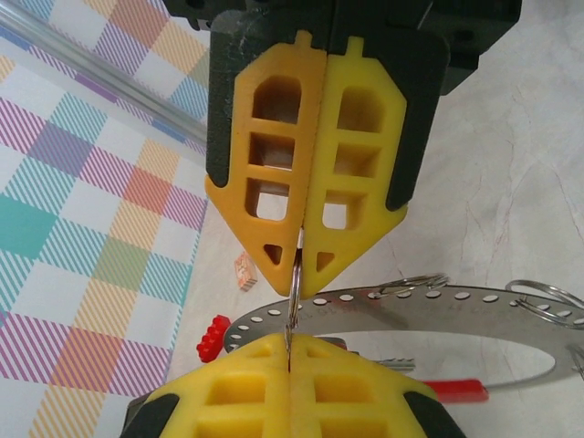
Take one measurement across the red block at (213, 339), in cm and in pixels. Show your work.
Actual size ~ 6.9 cm
Edge pixels: (201, 360), (226, 319)
Size in the image = sqrt((226 - 201)**2 + (360 - 319)**2) = 48 px
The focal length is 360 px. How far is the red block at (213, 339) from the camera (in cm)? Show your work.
Distance from the camera = focal length * actual size / size in the image = 360 * 6.9 / 48 = 51.8 cm
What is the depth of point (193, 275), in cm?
71.0
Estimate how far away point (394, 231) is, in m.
0.38
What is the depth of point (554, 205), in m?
0.27
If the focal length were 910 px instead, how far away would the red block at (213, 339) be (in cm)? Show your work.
Distance from the camera = focal length * actual size / size in the image = 910 * 6.9 / 48 = 130.8 cm
